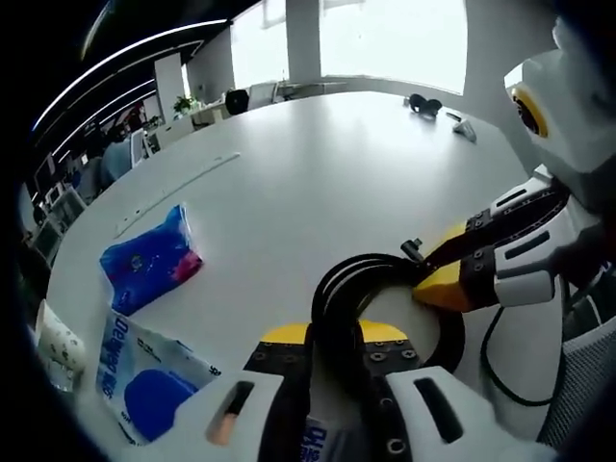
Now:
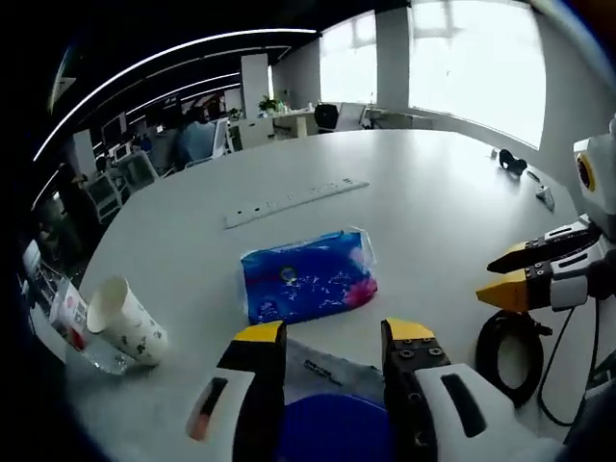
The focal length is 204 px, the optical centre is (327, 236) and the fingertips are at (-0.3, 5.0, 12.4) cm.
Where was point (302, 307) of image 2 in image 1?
[145, 290]
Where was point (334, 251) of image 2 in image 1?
[166, 230]
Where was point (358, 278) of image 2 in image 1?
[184, 251]
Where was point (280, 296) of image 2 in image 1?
[133, 284]
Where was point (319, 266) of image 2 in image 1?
[157, 247]
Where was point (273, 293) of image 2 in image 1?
[129, 282]
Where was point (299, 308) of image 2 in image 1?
[143, 291]
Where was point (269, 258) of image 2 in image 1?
[121, 251]
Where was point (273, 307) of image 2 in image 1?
[127, 296]
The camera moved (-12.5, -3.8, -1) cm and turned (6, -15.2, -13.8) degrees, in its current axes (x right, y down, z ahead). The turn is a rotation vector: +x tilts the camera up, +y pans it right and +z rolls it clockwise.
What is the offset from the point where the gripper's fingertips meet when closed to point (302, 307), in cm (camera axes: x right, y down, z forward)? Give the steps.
In image 1: (145, 290)
Lens distortion: too large to triangulate
Depth by eye ≈ 18.5 cm
Right of the camera ≈ -2.3 cm
Down from the camera ≈ 6.7 cm
From the fingertips = (right, down, depth) - fingertips = (-2.3, 6.7, 18.5) - (-0.3, 5.0, 12.4) = (-2.0, 1.7, 6.1) cm
Between the fingers? no
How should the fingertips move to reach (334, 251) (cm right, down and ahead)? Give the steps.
In image 1: (166, 230)
Lens distortion: too large to triangulate
Depth by eye ≈ 21.5 cm
Right of the camera = (x - centre x) × depth / focal length = (334 - 327) × 21.5 / 204 = 0.7 cm
Down from the camera = (y - centre y) × depth / focal length = (251 - 236) × 21.5 / 204 = 1.6 cm
From the fingertips = (right, down, depth) - fingertips = (0.7, 1.6, 21.5) - (-0.3, 5.0, 12.4) = (1.0, -3.4, 9.1) cm
Between the fingers? no
